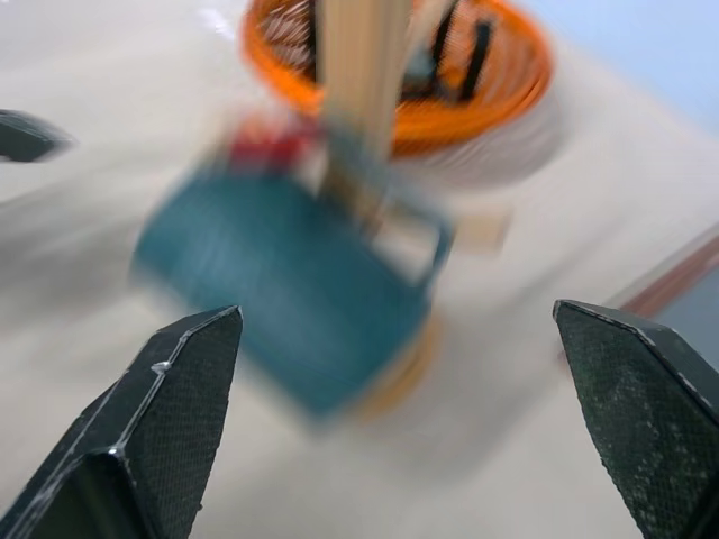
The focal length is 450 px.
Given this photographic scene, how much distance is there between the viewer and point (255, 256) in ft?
0.535

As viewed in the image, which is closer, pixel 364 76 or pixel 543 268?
pixel 364 76

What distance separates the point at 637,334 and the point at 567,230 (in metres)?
0.282

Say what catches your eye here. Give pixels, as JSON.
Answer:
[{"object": "mug", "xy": [294, 294]}]

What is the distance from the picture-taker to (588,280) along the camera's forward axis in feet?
1.009

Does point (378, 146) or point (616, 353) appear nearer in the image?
point (616, 353)

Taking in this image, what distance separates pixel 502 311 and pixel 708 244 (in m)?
0.175

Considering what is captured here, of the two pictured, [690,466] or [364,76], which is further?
[364,76]

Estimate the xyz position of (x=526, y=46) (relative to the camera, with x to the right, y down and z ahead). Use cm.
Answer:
(14.1, -18.1, 35.8)

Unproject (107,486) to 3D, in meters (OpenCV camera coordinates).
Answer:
(-0.032, 0.028, 0.057)

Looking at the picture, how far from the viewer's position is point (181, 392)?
2.78 inches

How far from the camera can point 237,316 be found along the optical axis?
9.9cm

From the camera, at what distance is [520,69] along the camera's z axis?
1.145 ft

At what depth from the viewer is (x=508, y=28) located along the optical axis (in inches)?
14.59

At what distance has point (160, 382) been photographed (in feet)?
0.214

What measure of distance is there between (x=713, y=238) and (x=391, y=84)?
309 mm

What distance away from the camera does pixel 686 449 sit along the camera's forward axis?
2.44 inches
